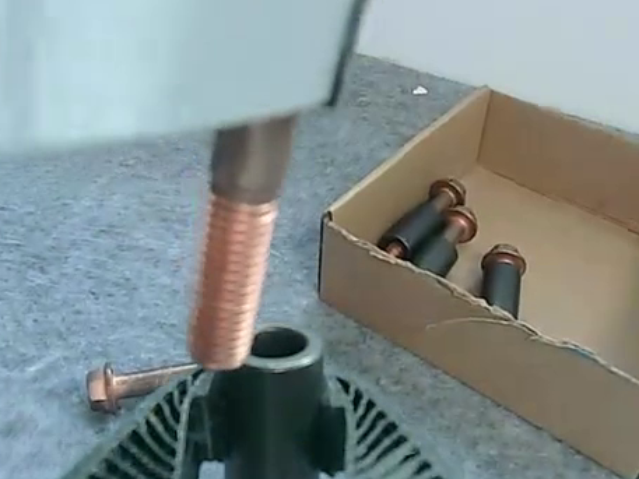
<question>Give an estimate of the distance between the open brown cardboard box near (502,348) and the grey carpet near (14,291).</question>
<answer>22.1 cm</answer>
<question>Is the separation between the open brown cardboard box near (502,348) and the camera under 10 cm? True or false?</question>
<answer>False</answer>
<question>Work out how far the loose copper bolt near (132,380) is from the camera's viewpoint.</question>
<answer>24.8 cm</answer>
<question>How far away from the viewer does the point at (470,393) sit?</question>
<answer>27.0 cm</answer>
